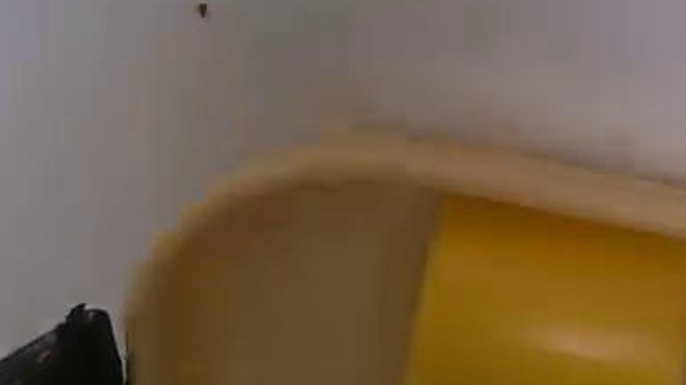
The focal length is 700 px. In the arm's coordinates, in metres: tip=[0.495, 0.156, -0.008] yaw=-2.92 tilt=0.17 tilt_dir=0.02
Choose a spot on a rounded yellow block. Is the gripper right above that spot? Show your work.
Rounded yellow block: at (549, 323)
Spot straight below the gripper: (425, 348)
Error right in the picture: about 0.016 m
Error up in the picture: about 0.015 m
Picture right, in the arm's axes = (cos(yaw), sin(yaw)) = (cos(-2.92), sin(-2.92)) = (-0.976, -0.220)
Picture up, in the arm's axes = (-sin(yaw), cos(yaw)) = (0.220, -0.976)
Move = error right * picture right + error up * picture up = 0.016 * (-0.976, -0.220) + 0.015 * (0.220, -0.976) = (-0.012, -0.018) m
Target = tip + move = (0.495, 0.156) + (-0.012, -0.018) = (0.483, 0.138) m
Distance to move = sqrt((-0.012)^2 + (-0.018)^2) = 0.022 m
Lined up (within 0.02 m)? 0.022 >= 0.02, so no
